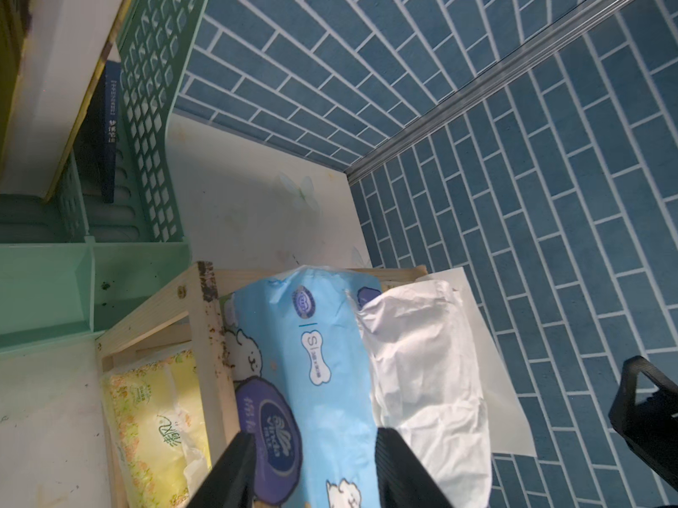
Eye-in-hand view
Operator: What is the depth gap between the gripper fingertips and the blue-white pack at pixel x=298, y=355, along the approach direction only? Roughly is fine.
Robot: 3 centimetres.
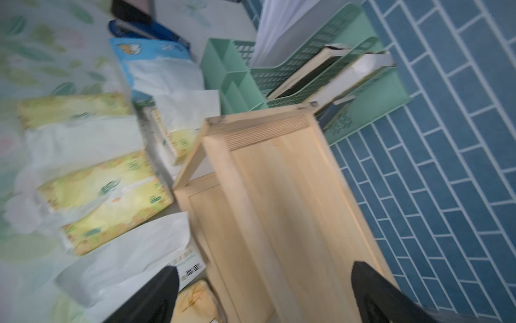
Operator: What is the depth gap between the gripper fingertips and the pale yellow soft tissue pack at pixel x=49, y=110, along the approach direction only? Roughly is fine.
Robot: 20 centimetres.
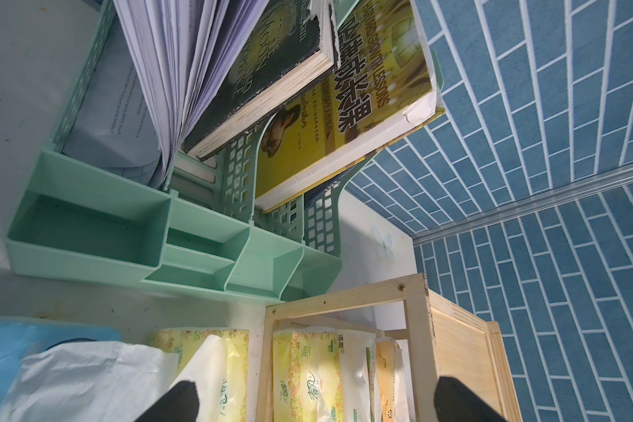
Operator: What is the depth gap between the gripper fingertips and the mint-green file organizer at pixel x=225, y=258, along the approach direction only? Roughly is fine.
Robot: 17 centimetres.
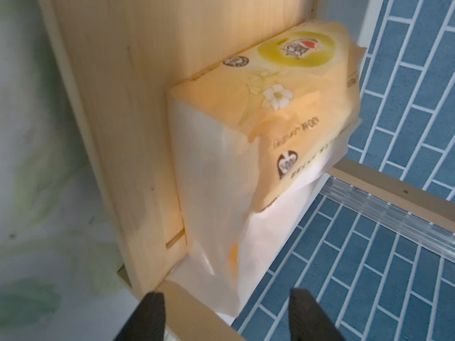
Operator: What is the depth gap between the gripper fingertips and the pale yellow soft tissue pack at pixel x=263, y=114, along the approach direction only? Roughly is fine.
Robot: 3 centimetres.
